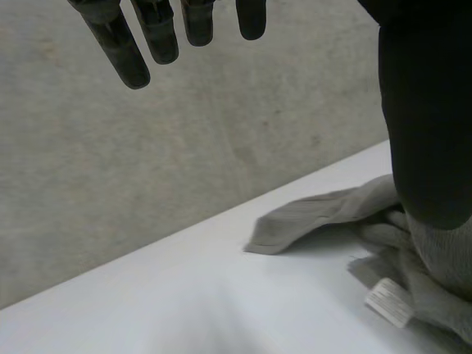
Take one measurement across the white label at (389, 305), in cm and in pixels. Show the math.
True size: about 3.4 cm
Edges: (382, 316), (403, 288)
Size in the image = sqrt((403 - 382)^2 + (316 - 288)^2) = 35 px
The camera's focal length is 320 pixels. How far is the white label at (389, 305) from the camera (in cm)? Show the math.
Distance from the camera = focal length * true size / size in the image = 320 * 3.4 / 35 = 31.1 cm
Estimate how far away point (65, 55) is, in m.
0.56
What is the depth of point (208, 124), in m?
0.67
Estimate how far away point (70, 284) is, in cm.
58.4
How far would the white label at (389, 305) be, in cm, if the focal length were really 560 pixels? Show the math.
Distance from the camera = focal length * true size / size in the image = 560 * 3.4 / 35 = 54.4 cm
